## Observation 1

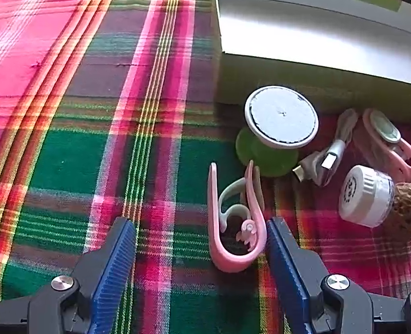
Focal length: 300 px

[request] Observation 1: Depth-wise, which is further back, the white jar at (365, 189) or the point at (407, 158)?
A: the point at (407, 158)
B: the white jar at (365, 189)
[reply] A
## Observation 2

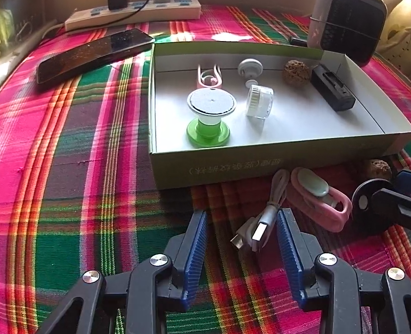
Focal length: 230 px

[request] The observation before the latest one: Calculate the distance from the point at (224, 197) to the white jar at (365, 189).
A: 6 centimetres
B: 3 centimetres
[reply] A
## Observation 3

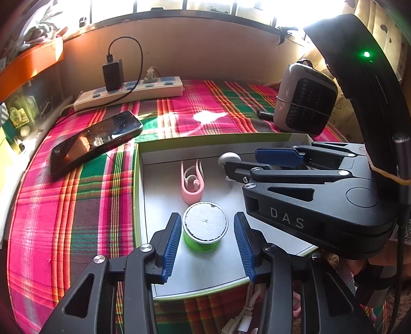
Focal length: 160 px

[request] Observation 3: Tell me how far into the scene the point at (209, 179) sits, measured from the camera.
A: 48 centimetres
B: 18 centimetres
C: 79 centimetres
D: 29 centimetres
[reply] B
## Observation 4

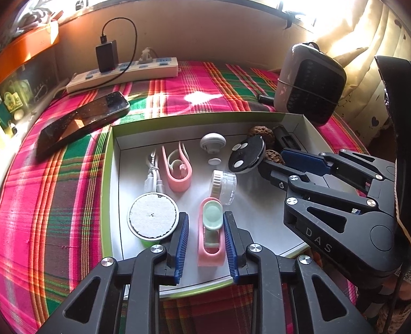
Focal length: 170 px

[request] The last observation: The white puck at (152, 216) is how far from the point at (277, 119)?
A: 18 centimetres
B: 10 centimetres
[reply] A
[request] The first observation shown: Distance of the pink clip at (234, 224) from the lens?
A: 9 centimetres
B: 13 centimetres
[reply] B
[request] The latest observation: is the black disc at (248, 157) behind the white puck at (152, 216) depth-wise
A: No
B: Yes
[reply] B
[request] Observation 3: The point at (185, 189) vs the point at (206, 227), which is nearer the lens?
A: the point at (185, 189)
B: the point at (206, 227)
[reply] B
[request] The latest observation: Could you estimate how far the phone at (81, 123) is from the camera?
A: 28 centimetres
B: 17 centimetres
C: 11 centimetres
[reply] B
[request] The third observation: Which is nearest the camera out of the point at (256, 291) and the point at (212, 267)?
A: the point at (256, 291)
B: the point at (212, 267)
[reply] A
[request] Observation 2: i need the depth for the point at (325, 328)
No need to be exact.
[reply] 5 centimetres
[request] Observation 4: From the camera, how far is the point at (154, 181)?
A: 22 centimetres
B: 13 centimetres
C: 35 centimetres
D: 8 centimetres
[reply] B
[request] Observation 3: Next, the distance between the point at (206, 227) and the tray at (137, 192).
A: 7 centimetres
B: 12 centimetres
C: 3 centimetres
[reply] A
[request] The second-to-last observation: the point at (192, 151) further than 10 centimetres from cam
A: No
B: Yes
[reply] B
